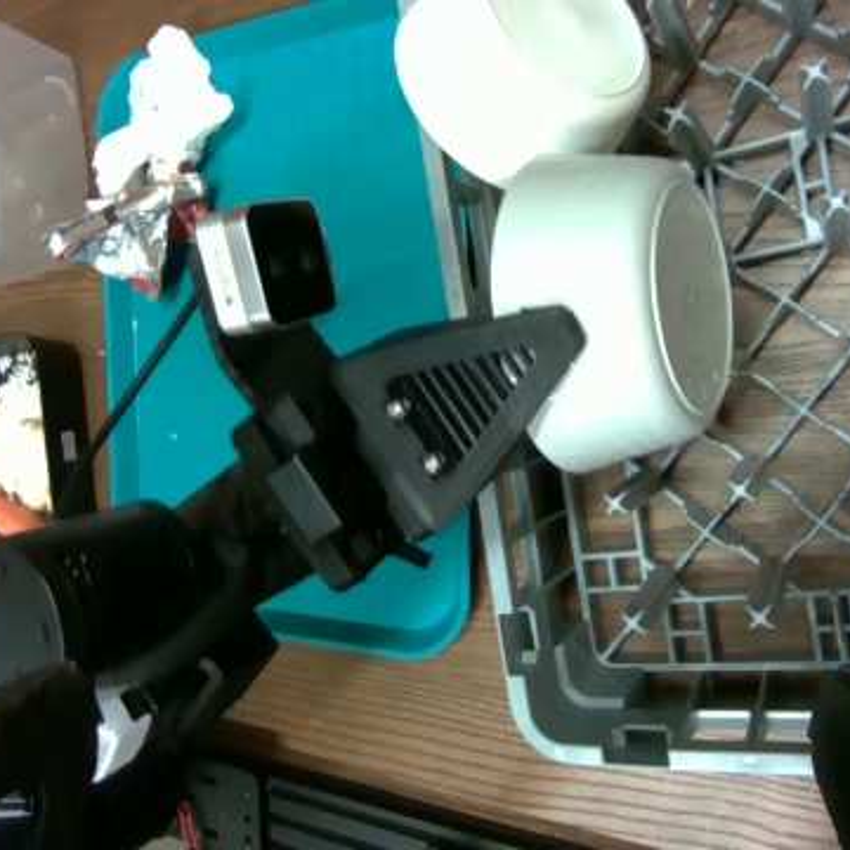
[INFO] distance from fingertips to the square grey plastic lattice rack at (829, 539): 33.3 cm
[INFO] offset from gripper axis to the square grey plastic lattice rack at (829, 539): 18.2 cm right, 13.6 cm down
